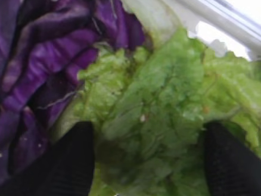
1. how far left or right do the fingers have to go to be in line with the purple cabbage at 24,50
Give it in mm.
53mm left
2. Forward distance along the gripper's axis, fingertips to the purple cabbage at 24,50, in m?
0.019m
